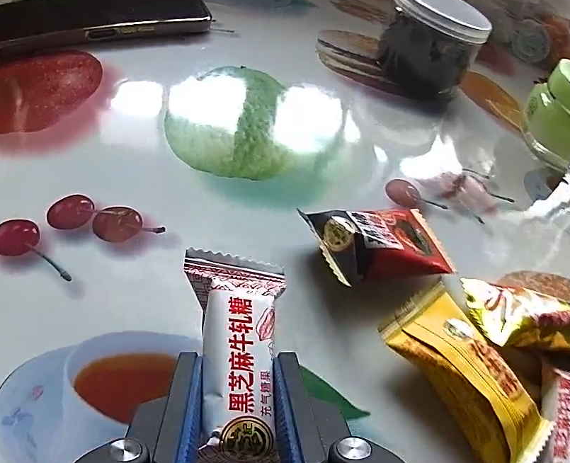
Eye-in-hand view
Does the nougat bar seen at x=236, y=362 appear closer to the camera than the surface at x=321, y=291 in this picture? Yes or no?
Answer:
yes
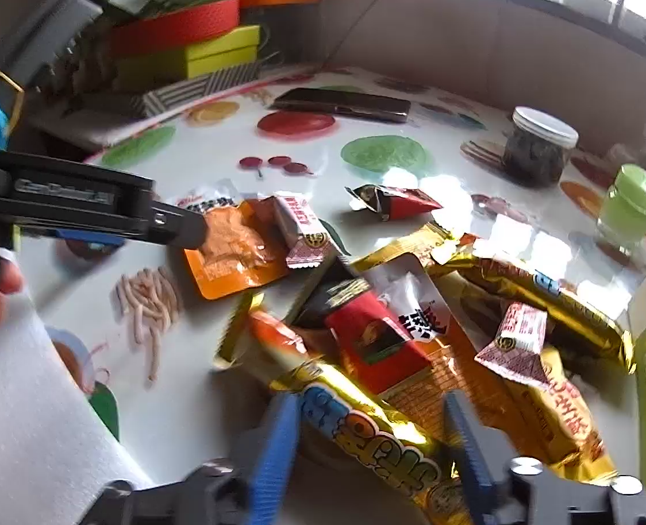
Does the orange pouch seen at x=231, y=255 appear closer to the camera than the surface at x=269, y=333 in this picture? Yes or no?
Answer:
no
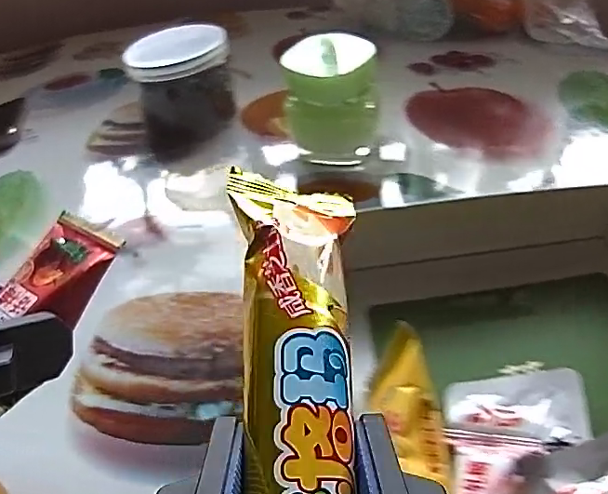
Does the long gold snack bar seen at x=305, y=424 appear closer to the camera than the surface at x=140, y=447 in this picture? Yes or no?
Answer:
yes
